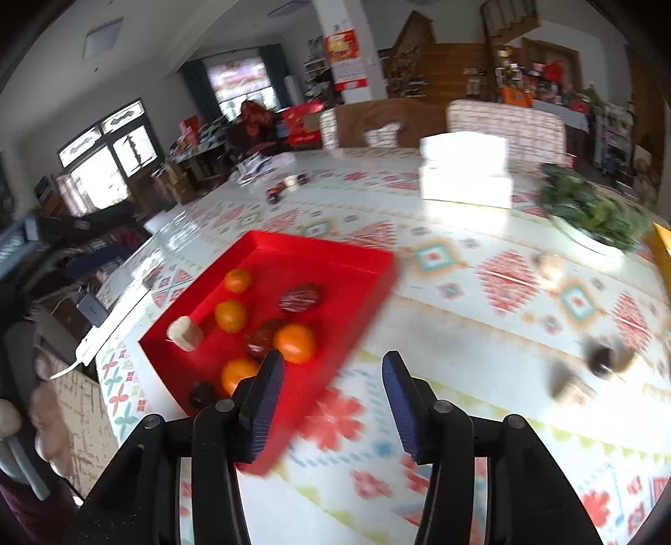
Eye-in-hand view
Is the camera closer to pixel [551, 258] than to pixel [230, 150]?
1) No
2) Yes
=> 2)
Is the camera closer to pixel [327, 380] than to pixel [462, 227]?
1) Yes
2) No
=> 1)
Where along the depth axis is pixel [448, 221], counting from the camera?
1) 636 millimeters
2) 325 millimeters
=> 2)
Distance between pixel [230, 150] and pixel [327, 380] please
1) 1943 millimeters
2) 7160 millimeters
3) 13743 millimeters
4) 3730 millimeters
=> 4)
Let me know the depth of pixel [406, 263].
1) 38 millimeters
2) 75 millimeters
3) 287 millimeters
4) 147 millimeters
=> 3)
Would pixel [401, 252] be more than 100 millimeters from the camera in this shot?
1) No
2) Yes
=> 2)
